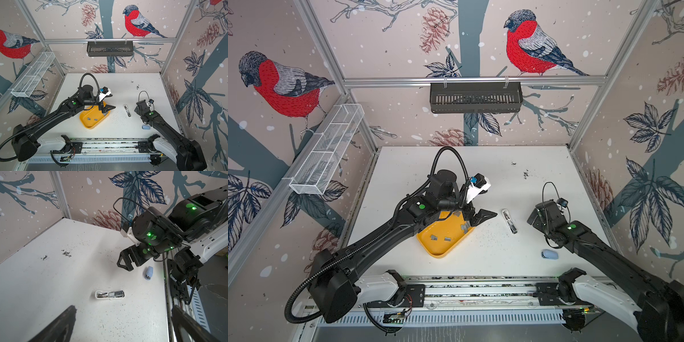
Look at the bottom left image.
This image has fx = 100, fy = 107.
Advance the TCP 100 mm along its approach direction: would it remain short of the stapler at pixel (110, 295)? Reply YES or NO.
YES.

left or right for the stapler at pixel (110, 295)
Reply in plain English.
Relative to the gripper, the stapler at pixel (110, 295) is on the left.

